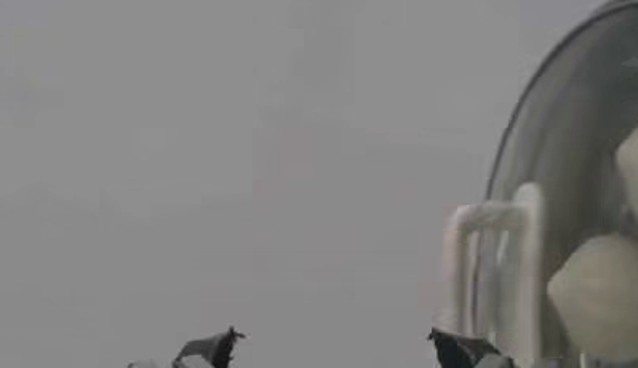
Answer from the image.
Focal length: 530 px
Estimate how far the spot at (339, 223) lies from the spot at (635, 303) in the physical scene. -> 315 millimeters
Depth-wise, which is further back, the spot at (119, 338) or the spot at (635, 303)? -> the spot at (119, 338)
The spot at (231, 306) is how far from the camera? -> 576 millimeters
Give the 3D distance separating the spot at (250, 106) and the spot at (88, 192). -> 200 millimeters
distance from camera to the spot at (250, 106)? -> 576 millimeters
